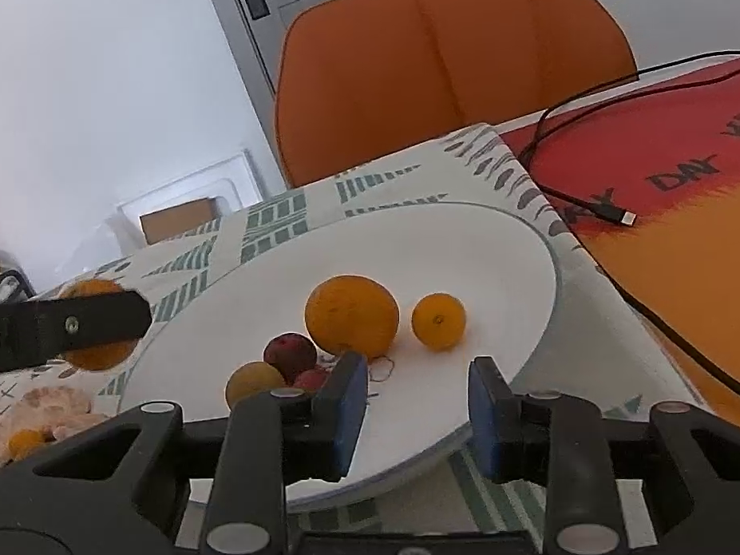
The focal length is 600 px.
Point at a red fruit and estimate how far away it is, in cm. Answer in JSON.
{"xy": [288, 351], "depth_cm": 27.0}
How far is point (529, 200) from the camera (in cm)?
34.0
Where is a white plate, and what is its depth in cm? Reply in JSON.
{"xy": [479, 254], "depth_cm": 28.5}
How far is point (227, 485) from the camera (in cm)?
6.6
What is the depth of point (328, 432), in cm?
9.3
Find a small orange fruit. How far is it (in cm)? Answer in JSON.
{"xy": [439, 319], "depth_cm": 26.0}
